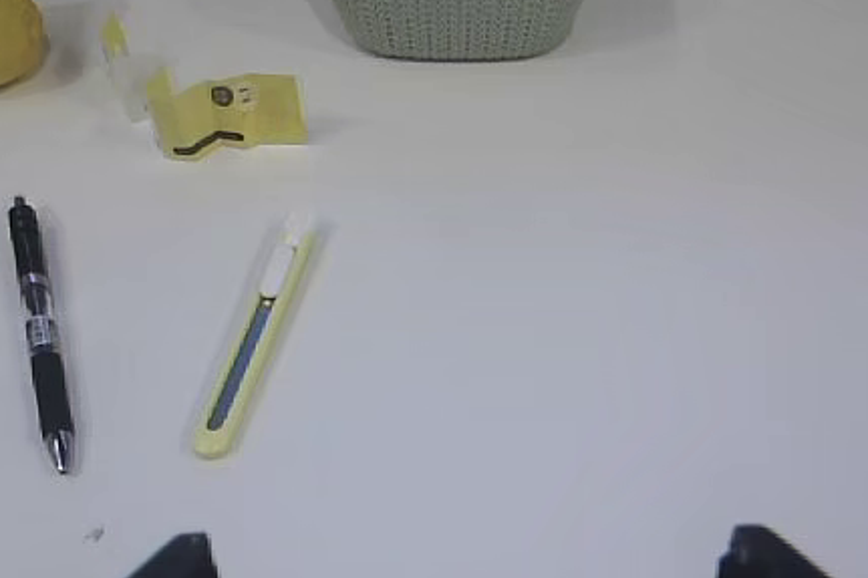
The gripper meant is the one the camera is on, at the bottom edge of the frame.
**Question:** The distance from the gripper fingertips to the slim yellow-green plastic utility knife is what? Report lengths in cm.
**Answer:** ~30.8 centimeters

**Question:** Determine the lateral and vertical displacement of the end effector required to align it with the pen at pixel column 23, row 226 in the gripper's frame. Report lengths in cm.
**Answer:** 18.4 centimeters left, then 5.5 centimeters down

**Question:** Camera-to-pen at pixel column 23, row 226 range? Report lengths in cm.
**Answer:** ~43.0 centimeters

